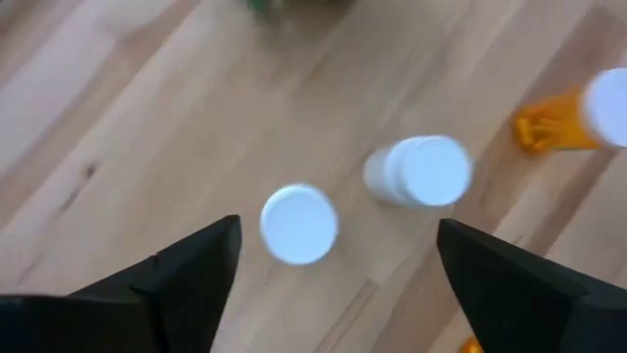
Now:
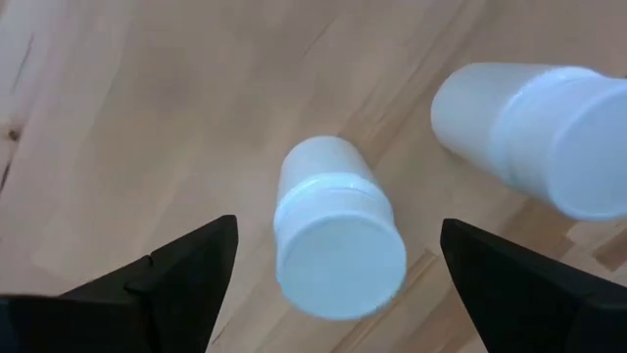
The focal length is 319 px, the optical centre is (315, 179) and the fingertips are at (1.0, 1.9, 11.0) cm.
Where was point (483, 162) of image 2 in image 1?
[391, 197]
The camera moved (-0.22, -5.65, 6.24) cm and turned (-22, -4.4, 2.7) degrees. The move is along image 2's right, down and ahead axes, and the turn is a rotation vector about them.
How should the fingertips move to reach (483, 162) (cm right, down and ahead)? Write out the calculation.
In image 1: (391, 197)
Lens distortion: small
Corrected for the turn = (391, 197) rotated by (22, 4.4, -2.7) degrees = (421, 65)
Disparity in y = 65 - 162 = -97 px
Pixels from centre = 65 - 179 = -114 px
Depth = (focal length * move down - pixels from centre * move ahead) / disparity = (319 * (-5.65) - (-114) * 6.24) / (-97) = (-1802.35 - (-711.36)) / (-97) = -1090.99 / (-97) = 11.2 cm
Right of the camera = (x - centre x) * depth / focal length = (483 - 315) * 11.2 / 319 = 5.9 cm
Down from the camera = (y - centre y) * depth / focal length = (162 - 179) * 11.2 / 319 = -0.6 cm
From the fingertips = (right, down, depth) - fingertips = (5.9, -0.6, 11.2) - (1.0, 1.9, 11.0) = (4.9, -2.5, 0.2) cm
Between the fingers? no
